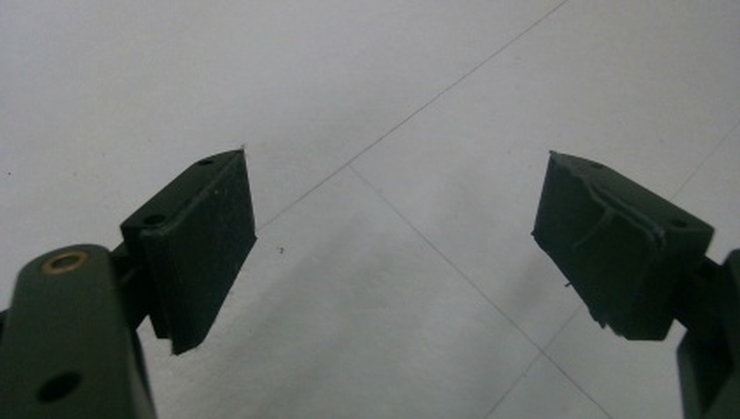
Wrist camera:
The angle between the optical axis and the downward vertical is 27 degrees.
